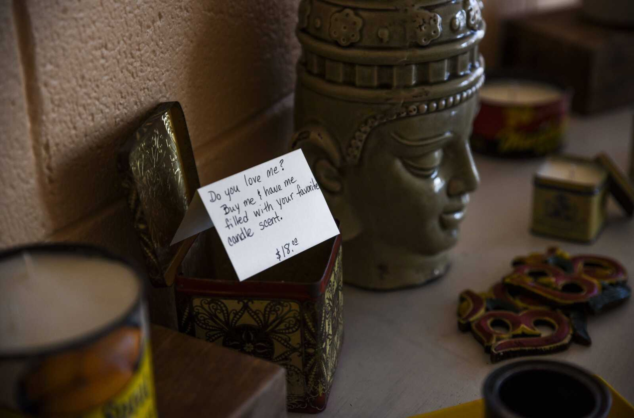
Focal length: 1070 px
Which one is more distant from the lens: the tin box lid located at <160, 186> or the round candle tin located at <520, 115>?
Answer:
The round candle tin.
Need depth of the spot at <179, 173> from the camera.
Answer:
0.747 metres.
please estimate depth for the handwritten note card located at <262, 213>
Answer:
0.694 metres.
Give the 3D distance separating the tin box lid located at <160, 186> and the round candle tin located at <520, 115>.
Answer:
0.477 metres.
